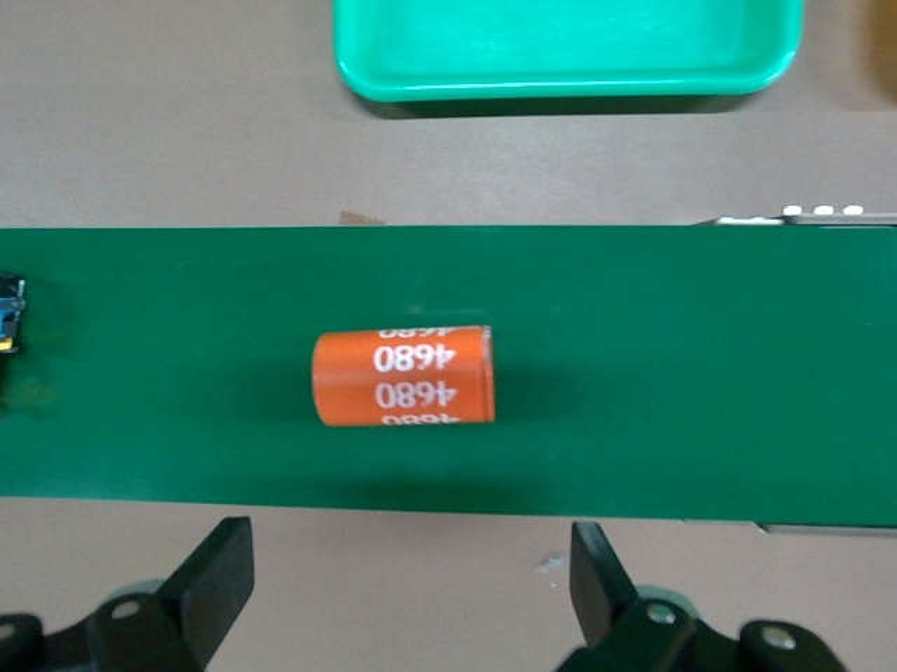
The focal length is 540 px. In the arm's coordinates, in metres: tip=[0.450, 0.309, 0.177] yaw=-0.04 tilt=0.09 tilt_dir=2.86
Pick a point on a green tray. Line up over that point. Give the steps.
Green tray: pixel (402, 49)
Going straight down, the gripper lands at: (448, 433)
Error right in the picture ≈ -0.030 m
Error up in the picture ≈ 0.218 m
Picture right, in the arm's axes = (cos(yaw), sin(yaw)) = (cos(-0.04), sin(-0.04)) = (0.999, -0.040)
Picture up, in the arm's axes = (-sin(yaw), cos(yaw)) = (0.040, 0.999)
Move = error right × picture right + error up × picture up = -0.030 × (0.999, -0.040) + 0.218 × (0.040, 0.999) = (-0.021, 0.219) m
New position = tip + move = (0.450, 0.309) + (-0.021, 0.219) = (0.429, 0.528) m
Length of the move = √((-0.021)² + 0.219²) = 0.220 m
Already lined up (within 0.02 m)? 0.220 ≥ 0.02, so no
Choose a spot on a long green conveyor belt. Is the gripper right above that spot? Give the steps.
Long green conveyor belt: pixel (695, 371)
Going straight down, the gripper lands at: (448, 433)
Error right in the picture ≈ 0.123 m
Error up in the picture ≈ 0.031 m
Picture right, in the arm's axes = (cos(yaw), sin(yaw)) = (cos(-0.04), sin(-0.04)) = (0.999, -0.040)
Picture up, in the arm's axes = (-sin(yaw), cos(yaw)) = (0.040, 0.999)
Move = error right × picture right + error up × picture up = 0.123 × (0.999, -0.040) + 0.031 × (0.040, 0.999) = (0.124, 0.026) m
New position = tip + move = (0.450, 0.309) + (0.124, 0.026) = (0.574, 0.335) m
Length of the move = √(0.124² + 0.026²) = 0.127 m
Lined up (within 0.02 m)? 0.127 ≥ 0.02, so no
